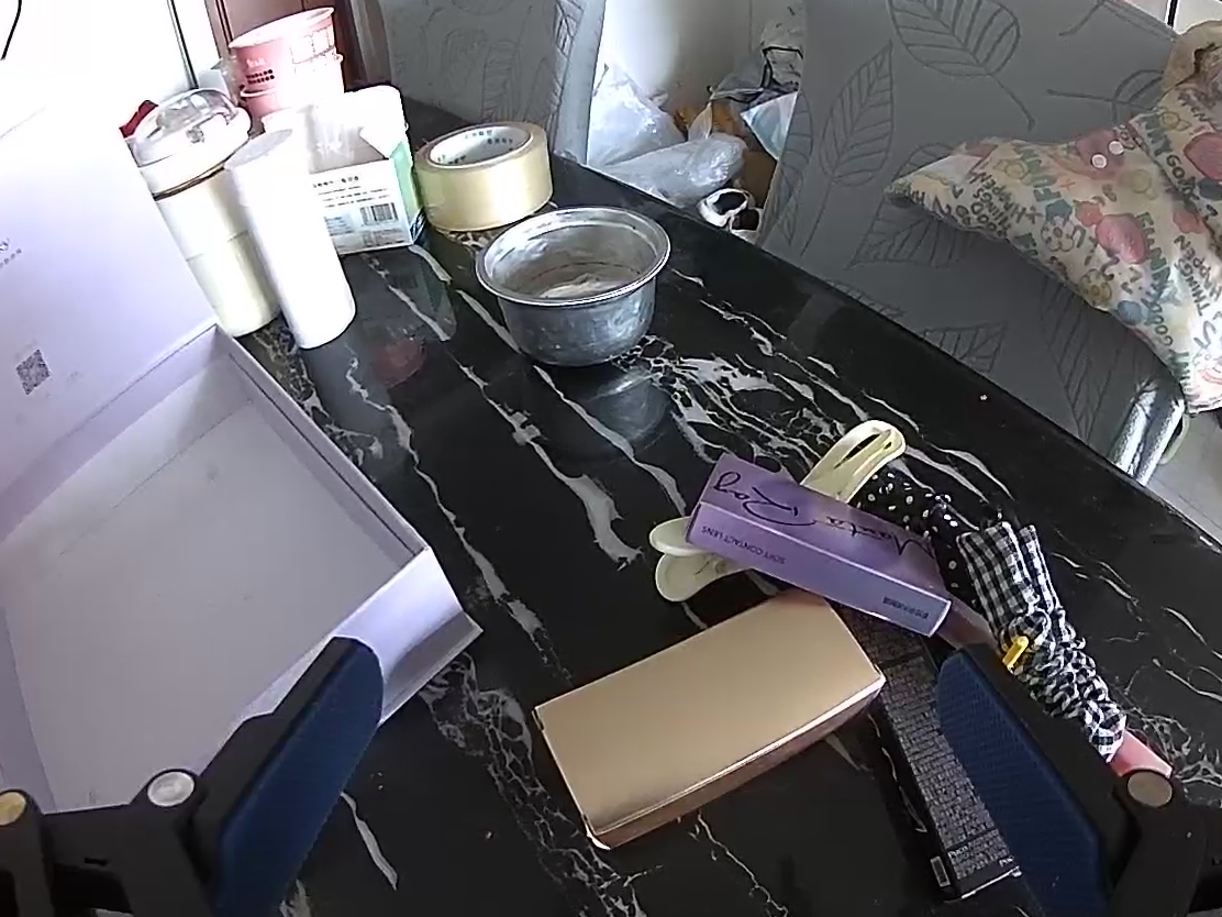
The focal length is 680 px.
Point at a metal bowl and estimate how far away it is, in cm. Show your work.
Pixel: (574, 277)
Opposite edges: (506, 324), (665, 235)
Size in pixels = sqrt((665 - 506)^2 + (324 - 235)^2) = 182 px
Real size ≈ 9.4 cm
Depth = focal length * real size / size in pixels = 680 * 9.4 / 182 = 35.1 cm
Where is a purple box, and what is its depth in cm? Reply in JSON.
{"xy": [763, 520], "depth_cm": 20.9}
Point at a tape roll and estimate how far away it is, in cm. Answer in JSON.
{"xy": [481, 178], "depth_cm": 43.4}
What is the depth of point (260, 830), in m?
0.063
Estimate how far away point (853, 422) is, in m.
0.315
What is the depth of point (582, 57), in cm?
53.7
